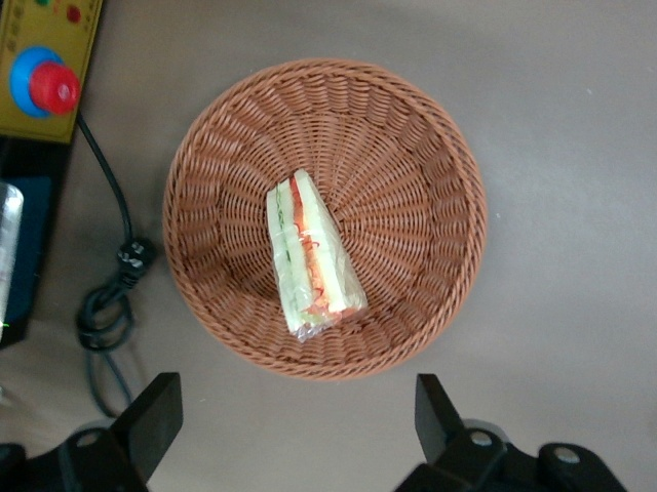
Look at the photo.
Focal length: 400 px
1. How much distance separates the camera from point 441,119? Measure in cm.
Point 441,119 sits about 33.4cm away.
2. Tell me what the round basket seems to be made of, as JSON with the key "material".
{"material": "wicker"}
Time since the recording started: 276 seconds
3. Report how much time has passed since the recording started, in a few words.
276 seconds
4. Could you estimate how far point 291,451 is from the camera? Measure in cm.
The camera is 46.2cm from point 291,451.
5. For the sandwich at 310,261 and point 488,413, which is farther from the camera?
Looks like point 488,413.
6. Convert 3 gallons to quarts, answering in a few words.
12 quarts
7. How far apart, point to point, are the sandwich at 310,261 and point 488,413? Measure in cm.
About 28.3cm.
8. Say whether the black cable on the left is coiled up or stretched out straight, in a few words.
partly coiled up
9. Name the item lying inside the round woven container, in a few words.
a wrapped sandwich
